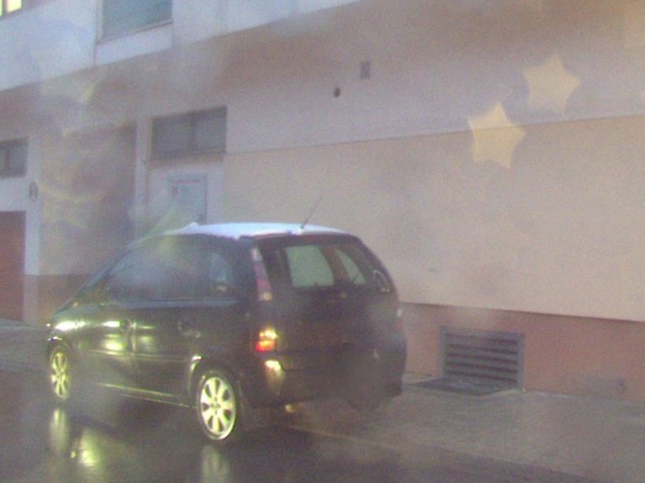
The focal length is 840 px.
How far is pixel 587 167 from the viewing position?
7.75m

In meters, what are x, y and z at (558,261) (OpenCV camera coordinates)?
(2.30, 0.19, 8.00)

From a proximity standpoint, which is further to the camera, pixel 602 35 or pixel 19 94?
pixel 19 94

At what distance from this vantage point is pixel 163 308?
7304mm

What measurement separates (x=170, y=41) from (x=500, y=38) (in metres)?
5.03

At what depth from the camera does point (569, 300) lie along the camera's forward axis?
789 centimetres

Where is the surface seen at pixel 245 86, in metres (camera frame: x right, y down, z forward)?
(-1.02, -2.09, 11.95)

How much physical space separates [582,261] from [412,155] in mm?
2522

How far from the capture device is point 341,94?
10462 millimetres

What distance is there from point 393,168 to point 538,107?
6.74ft

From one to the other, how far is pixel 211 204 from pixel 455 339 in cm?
490

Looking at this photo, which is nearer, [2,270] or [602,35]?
[602,35]

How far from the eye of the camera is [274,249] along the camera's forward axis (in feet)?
21.4

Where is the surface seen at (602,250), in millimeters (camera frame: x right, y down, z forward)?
(2616, 84, 7608)

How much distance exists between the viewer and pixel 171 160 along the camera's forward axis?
13519 mm

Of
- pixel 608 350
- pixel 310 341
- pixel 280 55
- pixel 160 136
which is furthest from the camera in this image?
pixel 160 136

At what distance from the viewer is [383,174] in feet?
32.3

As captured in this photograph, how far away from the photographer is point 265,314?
6.27 metres

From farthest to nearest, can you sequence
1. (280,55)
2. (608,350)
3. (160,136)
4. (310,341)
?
(160,136) → (280,55) → (608,350) → (310,341)

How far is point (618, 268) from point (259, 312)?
3.41m

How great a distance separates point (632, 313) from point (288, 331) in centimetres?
327

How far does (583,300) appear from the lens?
7.76m

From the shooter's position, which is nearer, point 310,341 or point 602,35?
point 310,341
